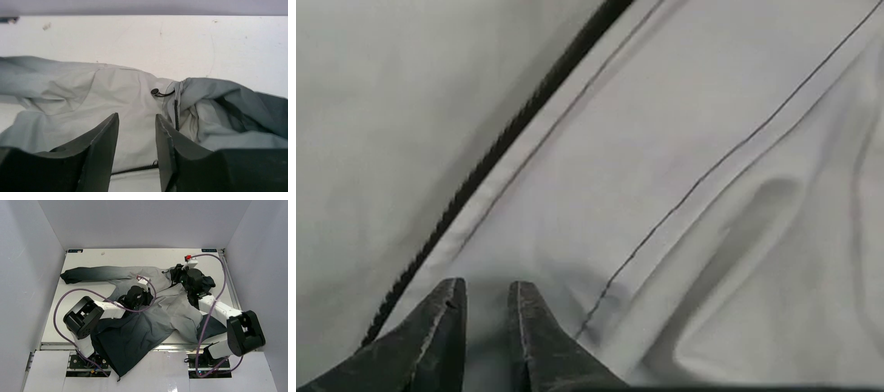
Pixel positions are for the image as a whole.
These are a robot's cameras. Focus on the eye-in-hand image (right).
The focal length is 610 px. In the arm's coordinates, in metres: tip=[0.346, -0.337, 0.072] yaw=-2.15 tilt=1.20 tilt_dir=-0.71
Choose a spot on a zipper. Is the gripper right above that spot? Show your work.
Zipper: pixel (534, 111)
Spot straight below the gripper: (475, 301)
Offset right in the image ≈ 0.017 m
Offset up in the image ≈ 0.058 m
Image right, in the arm's axes = (cos(yaw), sin(yaw)) = (cos(-2.15), sin(-2.15)) = (-0.547, -0.837)
Image up, in the arm's axes = (-sin(yaw), cos(yaw)) = (0.837, -0.547)
Move = offset right × image right + offset up × image up = 0.017 × (-0.547, -0.837) + 0.058 × (0.837, -0.547) = (0.039, -0.046) m
Target = tip + move = (0.346, -0.337) + (0.039, -0.046) = (0.385, -0.383) m
Length of the move = √(0.039² + (-0.046)²) = 0.060 m
Lined up (within 0.02 m)? 0.060 ≥ 0.02, so no
